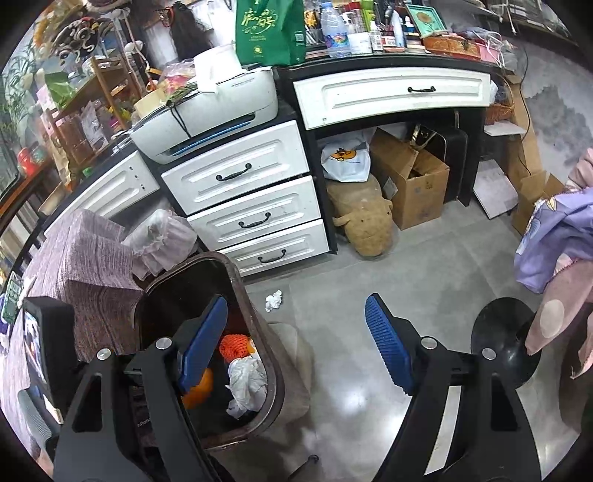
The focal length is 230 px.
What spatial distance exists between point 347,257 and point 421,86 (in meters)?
0.720

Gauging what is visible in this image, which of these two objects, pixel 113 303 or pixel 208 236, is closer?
pixel 113 303

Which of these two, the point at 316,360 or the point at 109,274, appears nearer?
the point at 109,274

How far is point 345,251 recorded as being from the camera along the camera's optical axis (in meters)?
0.968

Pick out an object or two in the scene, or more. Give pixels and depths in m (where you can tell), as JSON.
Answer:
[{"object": "green packet", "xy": [11, 300]}, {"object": "white drawers", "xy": [259, 219], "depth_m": 0.738}, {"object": "grey floor", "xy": [352, 389], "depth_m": 0.588}, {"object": "crumpled white paper wad", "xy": [273, 299], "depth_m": 0.866}]

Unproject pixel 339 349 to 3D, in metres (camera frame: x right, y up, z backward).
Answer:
(0.139, -0.363, -0.695)

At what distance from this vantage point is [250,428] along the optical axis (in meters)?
0.168

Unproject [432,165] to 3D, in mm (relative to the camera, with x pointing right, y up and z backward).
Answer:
(565, 314, -801)

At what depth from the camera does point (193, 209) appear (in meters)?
0.678

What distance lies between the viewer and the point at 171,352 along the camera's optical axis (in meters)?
0.068

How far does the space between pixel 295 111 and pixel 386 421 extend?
93.9cm

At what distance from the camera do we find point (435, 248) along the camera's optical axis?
84.9 cm

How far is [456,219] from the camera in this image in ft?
3.004

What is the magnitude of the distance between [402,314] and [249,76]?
84.8 cm

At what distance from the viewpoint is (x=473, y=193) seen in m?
0.961

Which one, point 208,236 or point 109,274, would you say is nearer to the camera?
point 109,274

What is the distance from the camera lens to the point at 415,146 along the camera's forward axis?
0.846 metres

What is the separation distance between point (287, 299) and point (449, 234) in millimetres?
779
